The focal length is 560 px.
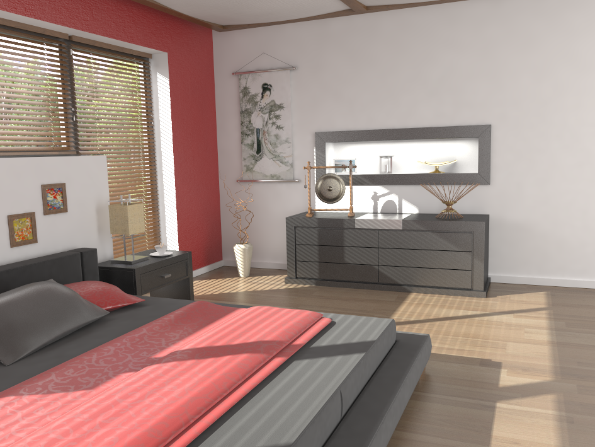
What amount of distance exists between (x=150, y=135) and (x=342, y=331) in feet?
10.3

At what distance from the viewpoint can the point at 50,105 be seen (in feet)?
13.1

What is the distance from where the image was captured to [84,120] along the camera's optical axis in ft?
14.2

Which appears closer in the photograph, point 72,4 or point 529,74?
point 72,4

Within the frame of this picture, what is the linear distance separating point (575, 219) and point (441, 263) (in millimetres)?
1186

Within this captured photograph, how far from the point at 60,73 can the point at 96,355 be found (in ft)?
8.59

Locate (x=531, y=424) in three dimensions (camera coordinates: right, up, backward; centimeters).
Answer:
(100, -86, -240)

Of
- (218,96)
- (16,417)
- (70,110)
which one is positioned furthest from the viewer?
(218,96)

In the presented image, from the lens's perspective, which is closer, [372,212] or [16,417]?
[16,417]

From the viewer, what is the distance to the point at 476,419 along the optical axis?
2452 millimetres

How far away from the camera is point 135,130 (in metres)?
4.98

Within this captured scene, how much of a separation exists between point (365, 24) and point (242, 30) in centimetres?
127

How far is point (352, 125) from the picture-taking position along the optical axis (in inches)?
207

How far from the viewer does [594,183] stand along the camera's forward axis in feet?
15.0

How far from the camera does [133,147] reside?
4883 millimetres

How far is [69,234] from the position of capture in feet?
12.6

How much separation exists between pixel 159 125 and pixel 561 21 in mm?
3510

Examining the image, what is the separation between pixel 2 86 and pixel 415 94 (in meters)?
3.30

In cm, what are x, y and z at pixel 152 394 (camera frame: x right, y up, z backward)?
(-51, -60, -193)

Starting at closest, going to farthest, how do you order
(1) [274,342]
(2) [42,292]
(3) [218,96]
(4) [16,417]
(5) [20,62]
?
(4) [16,417], (1) [274,342], (2) [42,292], (5) [20,62], (3) [218,96]

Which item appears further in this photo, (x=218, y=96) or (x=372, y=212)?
(x=218, y=96)

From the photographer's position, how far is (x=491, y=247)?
4.93m

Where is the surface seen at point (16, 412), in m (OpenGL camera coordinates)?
(-0.95, -0.64, -1.87)
